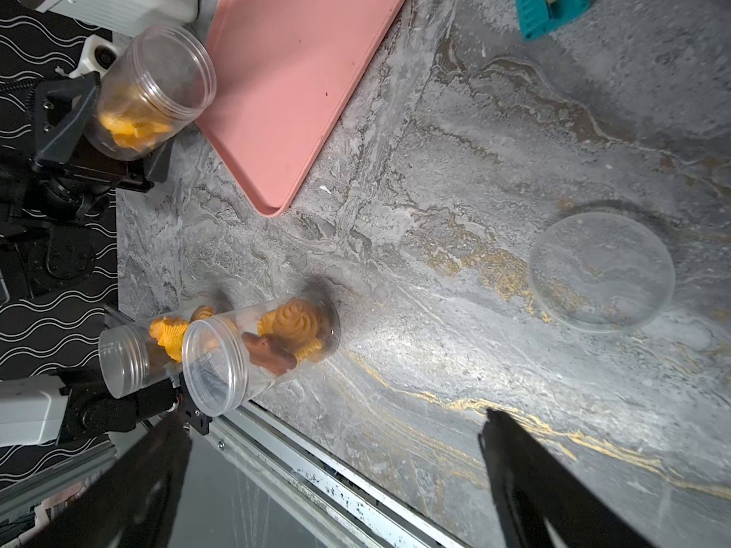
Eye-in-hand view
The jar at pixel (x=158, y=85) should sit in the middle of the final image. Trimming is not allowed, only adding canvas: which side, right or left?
left
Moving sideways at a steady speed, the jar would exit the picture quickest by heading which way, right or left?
left
